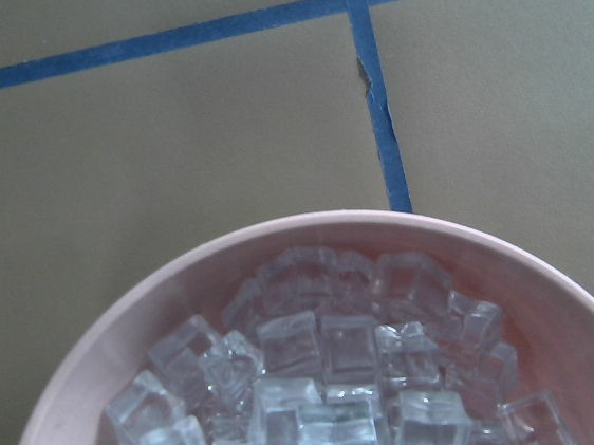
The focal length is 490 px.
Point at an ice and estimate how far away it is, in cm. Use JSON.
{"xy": [144, 408], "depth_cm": 17.8}
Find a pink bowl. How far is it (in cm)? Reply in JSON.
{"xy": [578, 354], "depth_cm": 16.3}
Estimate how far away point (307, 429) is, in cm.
15.2
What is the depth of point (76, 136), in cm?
24.0
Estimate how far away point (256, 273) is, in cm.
18.9
